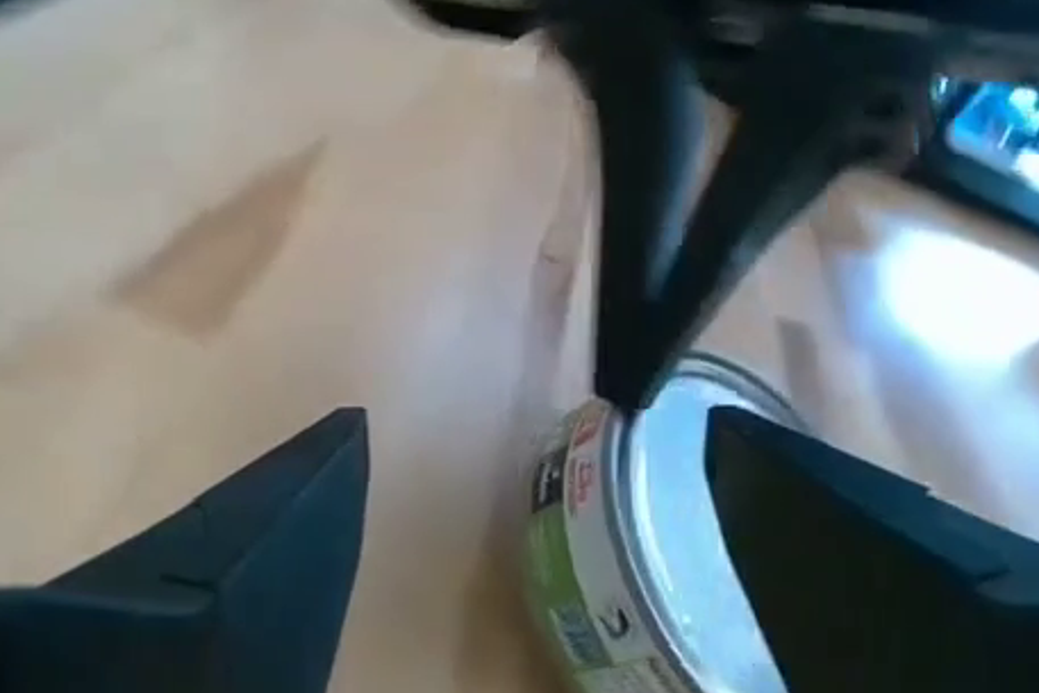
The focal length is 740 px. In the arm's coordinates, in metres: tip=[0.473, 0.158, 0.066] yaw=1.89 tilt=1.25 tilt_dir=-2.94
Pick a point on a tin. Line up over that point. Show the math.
Tin: at (633, 548)
Spot straight below the gripper: (410, 649)
Error right in the picture ≈ 0.028 m
Error up in the picture ≈ 0.002 m
Picture right, in the arm's axes = (cos(yaw), sin(yaw)) = (cos(1.89), sin(1.89)) = (-0.314, 0.949)
Picture up, in the arm's axes = (-sin(yaw), cos(yaw)) = (-0.949, -0.314)
Move = error right · picture right + error up · picture up = 0.028 · (-0.314, 0.949) + 0.002 · (-0.949, -0.314) = (-0.011, 0.026) m
Target = tip + move = (0.473, 0.158) + (-0.011, 0.026) = (0.462, 0.184) m
Length of the move = √((-0.011)² + 0.026²) = 0.028 m
Lined up already (within 0.02 m)? 0.028 ≥ 0.02, so no
